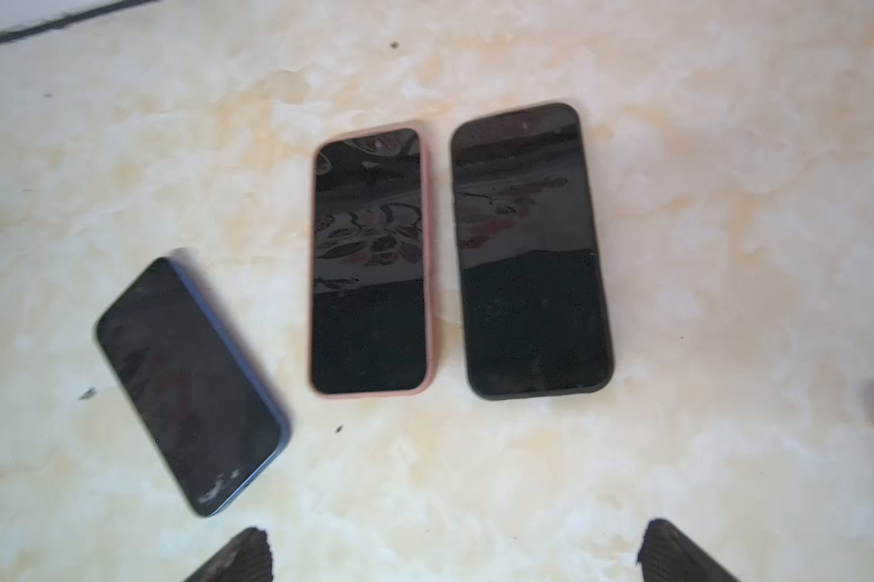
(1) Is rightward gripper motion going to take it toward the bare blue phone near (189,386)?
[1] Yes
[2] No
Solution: [2]
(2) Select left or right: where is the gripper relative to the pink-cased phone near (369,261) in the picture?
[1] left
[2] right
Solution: [2]
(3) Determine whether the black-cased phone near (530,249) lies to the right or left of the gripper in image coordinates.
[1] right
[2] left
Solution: [1]
